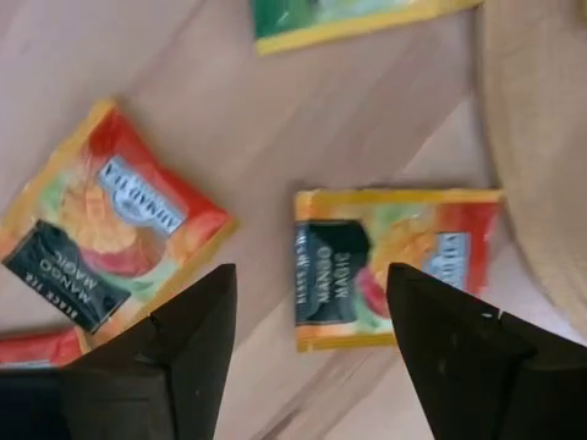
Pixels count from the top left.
From the camera, how far is the surface at 563,103? Tell me briefly. Answer: The depth of the surface at 563,103 is 14.3 centimeters.
From the camera, how far is the surface at 245,119? Tell me briefly. Answer: The depth of the surface at 245,119 is 13.9 centimeters.
From the camera, how far is the surface at 175,214? Tell me briefly. Answer: The depth of the surface at 175,214 is 14.1 centimeters.
From the camera, how far is the surface at 86,58? Tell me briefly. Answer: The depth of the surface at 86,58 is 13.0 centimeters.
From the camera, how far is the surface at 438,64? Tell me briefly. Answer: The depth of the surface at 438,64 is 13.8 centimeters.
From the camera, how far is the surface at 133,102? Tell me briefly. Answer: The depth of the surface at 133,102 is 13.5 centimeters.
So how far away from us is the surface at 229,306 in this picture? Tell me briefly. Answer: The surface at 229,306 lies at roughly 9.2 centimeters from the camera.
Report the point-to-point distance between the surface at 229,306 and the surface at 175,214. Tell me briefly. Answer: Going straight from the surface at 229,306 to the surface at 175,214 covers 6.0 centimeters.
